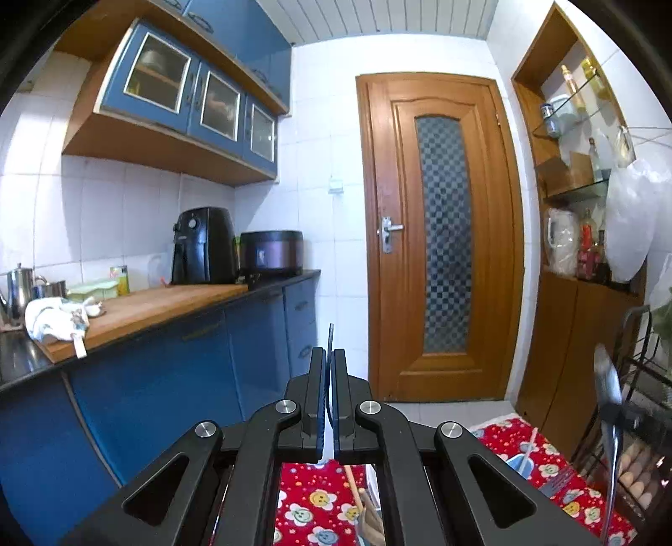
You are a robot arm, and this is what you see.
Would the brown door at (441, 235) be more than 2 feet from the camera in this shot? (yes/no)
Yes
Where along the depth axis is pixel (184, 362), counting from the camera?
Around 1.6 feet
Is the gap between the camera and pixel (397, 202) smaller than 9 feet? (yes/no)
Yes
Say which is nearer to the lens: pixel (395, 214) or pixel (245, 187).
Pixel (395, 214)
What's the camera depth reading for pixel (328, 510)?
Around 0.9 feet
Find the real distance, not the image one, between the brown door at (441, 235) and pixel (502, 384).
Around 3.1 feet
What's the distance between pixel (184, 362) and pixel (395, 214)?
Around 3.7 feet
